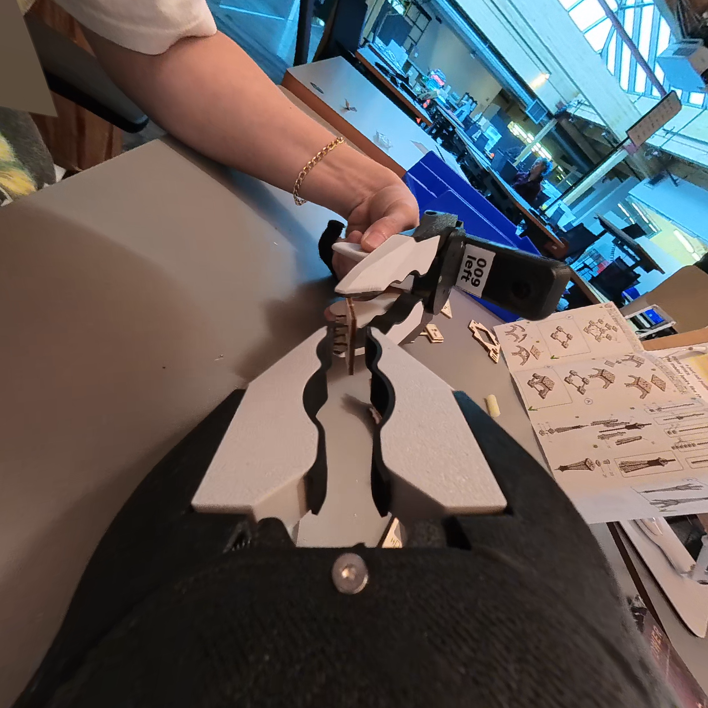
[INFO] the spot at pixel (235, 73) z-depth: 26 cm
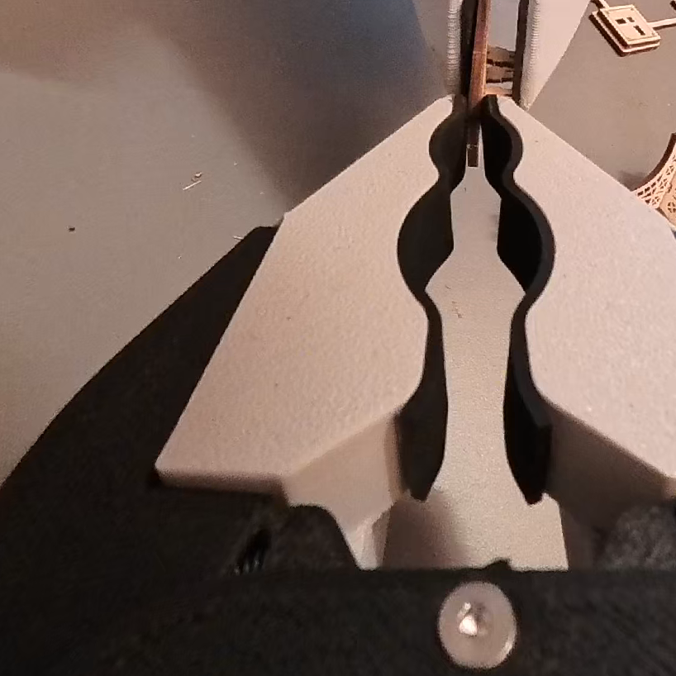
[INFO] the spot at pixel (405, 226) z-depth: 9 cm
